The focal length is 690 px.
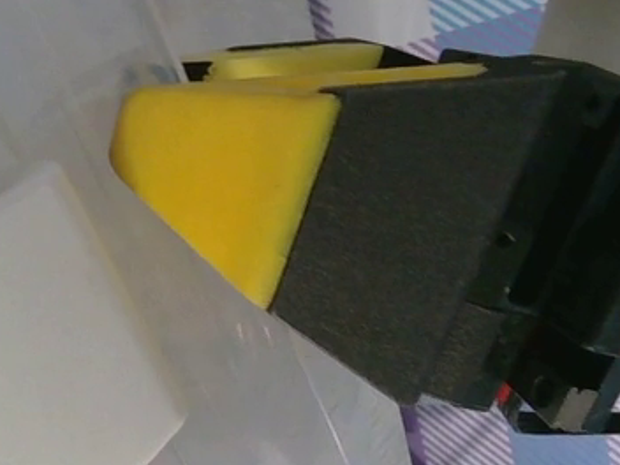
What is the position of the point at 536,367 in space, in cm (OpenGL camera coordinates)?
(4.2, -2.6, -13.3)

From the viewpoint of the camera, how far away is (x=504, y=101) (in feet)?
0.344

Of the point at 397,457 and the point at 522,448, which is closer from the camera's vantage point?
the point at 397,457

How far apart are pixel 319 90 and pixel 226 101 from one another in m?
0.014

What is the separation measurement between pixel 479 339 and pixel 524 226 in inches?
0.80

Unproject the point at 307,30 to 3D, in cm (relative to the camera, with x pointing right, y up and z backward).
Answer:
(-0.4, 16.3, -57.9)

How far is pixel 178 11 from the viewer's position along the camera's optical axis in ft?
1.371

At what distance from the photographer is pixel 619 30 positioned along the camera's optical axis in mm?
152

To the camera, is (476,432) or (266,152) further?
(476,432)

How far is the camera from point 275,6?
0.532m

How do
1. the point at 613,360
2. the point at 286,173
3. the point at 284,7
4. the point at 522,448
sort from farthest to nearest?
the point at 522,448, the point at 284,7, the point at 613,360, the point at 286,173

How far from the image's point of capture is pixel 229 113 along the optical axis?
0.105m

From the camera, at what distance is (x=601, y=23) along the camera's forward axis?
155 mm

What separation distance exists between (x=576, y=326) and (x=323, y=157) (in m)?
0.054

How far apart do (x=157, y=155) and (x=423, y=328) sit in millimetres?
51

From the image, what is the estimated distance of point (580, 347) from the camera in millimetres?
130

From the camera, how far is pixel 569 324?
0.397 feet

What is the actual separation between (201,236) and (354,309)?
2.7 cm

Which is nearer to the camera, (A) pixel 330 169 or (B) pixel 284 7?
(A) pixel 330 169

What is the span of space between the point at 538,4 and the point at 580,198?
1.724ft

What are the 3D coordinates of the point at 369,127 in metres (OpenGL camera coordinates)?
(0.008, 0.015, -0.102)

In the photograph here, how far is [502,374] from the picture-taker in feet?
0.425

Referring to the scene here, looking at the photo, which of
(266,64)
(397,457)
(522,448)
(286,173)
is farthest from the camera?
(522,448)
